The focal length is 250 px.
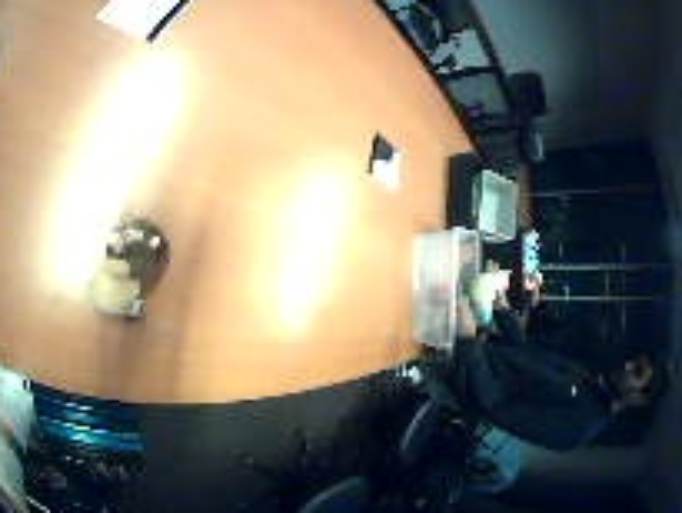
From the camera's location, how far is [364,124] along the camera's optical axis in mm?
711

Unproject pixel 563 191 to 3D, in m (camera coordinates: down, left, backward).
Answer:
(-0.959, -3.557, -2.953)

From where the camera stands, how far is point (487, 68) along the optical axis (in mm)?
990

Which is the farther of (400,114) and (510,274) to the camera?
(510,274)

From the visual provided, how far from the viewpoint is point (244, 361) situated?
1.596ft

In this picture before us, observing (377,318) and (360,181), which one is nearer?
(360,181)

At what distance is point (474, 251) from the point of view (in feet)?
3.141

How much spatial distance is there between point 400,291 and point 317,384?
42.5 centimetres

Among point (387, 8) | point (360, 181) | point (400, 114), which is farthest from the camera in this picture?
point (387, 8)

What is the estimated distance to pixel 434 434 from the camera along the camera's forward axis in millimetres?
1798

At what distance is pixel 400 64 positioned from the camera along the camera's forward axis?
85.8 cm

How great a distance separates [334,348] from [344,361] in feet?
0.206

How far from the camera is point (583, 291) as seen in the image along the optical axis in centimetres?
290.0

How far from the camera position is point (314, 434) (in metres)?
1.525

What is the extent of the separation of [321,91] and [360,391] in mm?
1966

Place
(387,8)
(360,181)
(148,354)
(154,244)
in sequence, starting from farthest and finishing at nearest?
(387,8)
(360,181)
(148,354)
(154,244)

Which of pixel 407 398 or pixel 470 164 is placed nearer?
pixel 470 164

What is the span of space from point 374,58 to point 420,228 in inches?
26.82

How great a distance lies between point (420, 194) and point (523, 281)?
875 millimetres

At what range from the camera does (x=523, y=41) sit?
5.258 feet

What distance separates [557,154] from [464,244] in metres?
4.003

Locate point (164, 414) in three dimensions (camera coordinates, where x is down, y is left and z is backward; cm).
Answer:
(75.8, 83.4, -91.2)

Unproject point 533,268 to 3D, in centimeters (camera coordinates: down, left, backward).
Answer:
(10.5, -125.6, -135.3)
